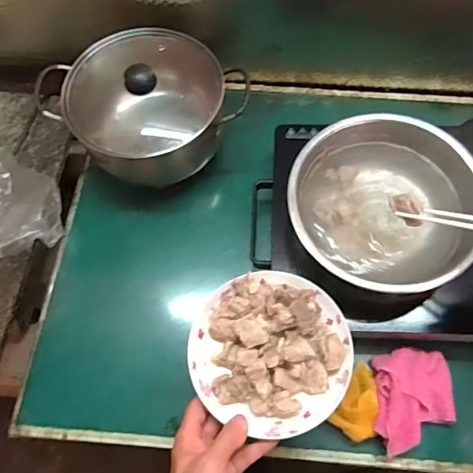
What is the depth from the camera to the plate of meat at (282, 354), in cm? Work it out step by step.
Edges: (270, 271), (270, 440)
True size across the view ~ 18.6 cm
Size in pixels = 440 - 271 = 169 px
Focal length ~ 450 px
Depth = focal length * true size / size in pixels = 450 * 18.6 / 169 = 49.5 cm
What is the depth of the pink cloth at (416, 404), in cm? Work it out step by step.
Edges: (408, 347), (408, 451)
True size across the view ~ 12.9 cm
Size in pixels = 451 - 347 = 104 px
Depth = focal length * true size / size in pixels = 450 * 12.9 / 104 = 55.8 cm
